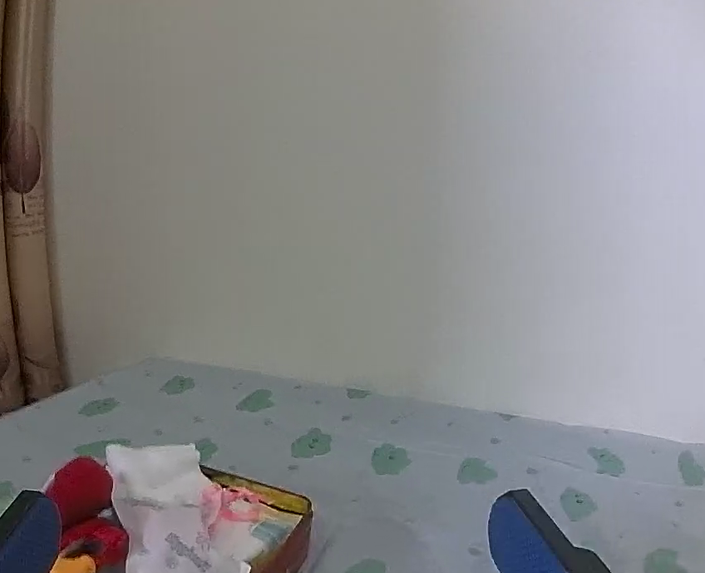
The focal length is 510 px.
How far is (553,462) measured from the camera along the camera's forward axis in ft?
1.782

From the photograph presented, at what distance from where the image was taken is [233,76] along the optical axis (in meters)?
0.716

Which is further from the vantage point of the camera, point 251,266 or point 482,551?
point 251,266

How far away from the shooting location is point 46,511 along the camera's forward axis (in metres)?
0.087

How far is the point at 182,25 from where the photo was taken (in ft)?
2.381

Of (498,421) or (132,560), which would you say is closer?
(132,560)

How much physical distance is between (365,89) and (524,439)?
0.497 meters

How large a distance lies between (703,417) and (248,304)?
2.290 ft

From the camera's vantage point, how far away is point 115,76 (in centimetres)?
77.9

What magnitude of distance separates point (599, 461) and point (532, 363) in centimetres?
16.0

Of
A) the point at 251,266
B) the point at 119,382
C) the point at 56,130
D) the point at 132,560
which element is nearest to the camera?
the point at 132,560

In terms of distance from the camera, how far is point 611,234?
59.9 centimetres

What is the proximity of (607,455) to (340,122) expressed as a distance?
55.6 centimetres

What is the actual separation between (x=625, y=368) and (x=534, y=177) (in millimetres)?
274

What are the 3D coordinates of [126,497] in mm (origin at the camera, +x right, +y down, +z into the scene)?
(-147, 138, 293)

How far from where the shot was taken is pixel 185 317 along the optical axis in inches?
31.72

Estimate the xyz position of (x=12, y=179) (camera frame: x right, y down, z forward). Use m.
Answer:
(-0.620, -0.221, 0.791)

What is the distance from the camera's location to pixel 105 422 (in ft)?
1.824

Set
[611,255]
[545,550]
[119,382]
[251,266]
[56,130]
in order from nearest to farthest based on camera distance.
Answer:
1. [545,550]
2. [611,255]
3. [119,382]
4. [251,266]
5. [56,130]

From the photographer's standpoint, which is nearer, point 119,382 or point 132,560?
point 132,560

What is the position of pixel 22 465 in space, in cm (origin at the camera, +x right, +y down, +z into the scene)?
(-31.1, 16.6, 39.1)

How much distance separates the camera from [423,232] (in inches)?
26.53

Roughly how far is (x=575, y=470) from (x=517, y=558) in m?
0.511
